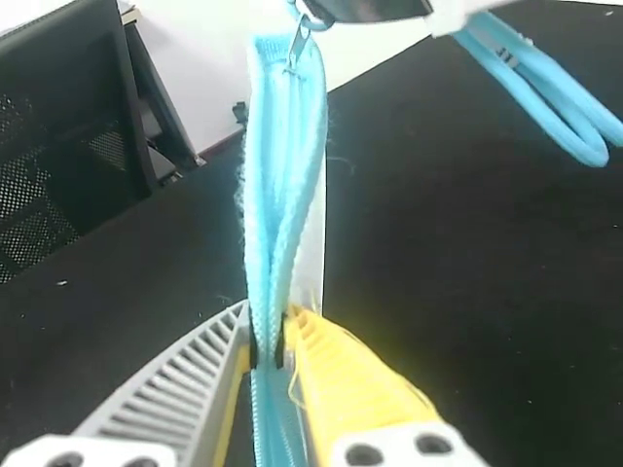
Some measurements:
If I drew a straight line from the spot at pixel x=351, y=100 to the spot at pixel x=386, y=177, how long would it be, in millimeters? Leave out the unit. 171
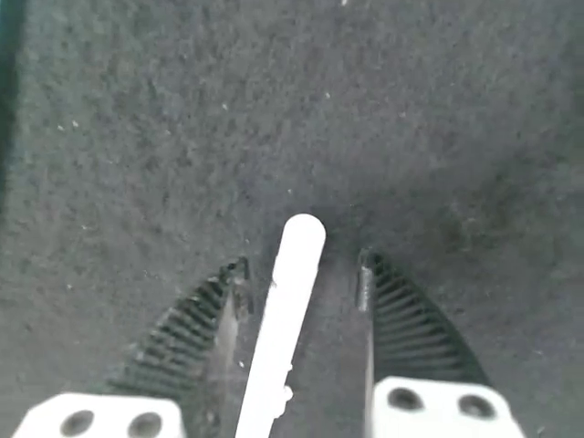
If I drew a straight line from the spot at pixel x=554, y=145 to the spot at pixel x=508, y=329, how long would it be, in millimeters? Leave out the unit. 64
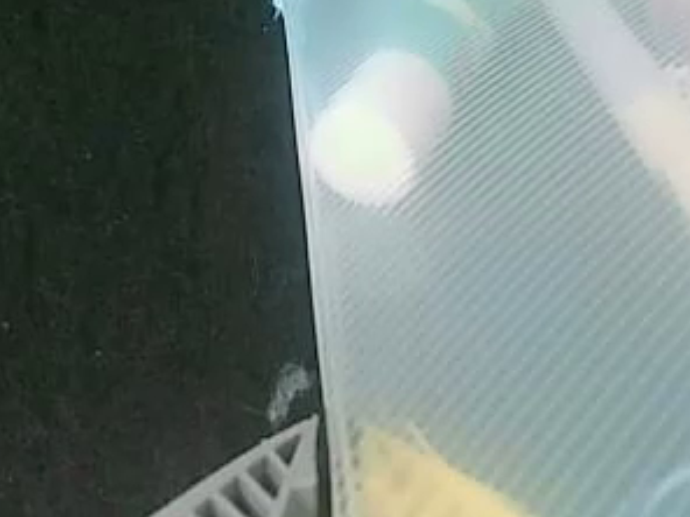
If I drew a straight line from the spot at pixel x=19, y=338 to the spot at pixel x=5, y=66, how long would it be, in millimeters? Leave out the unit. 75
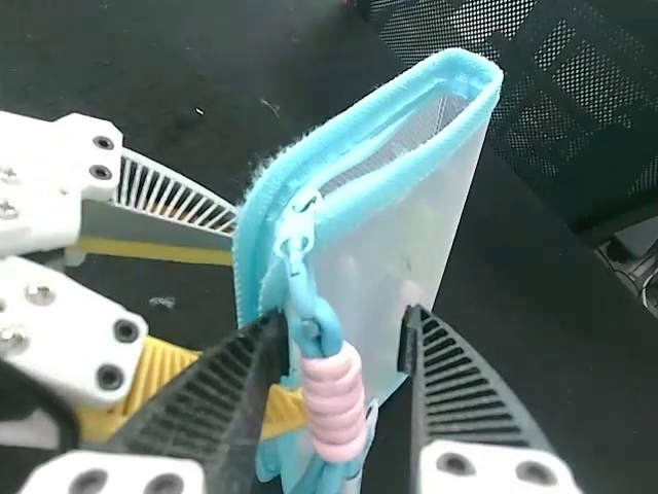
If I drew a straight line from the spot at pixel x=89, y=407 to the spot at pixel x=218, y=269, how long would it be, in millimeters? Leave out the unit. 225
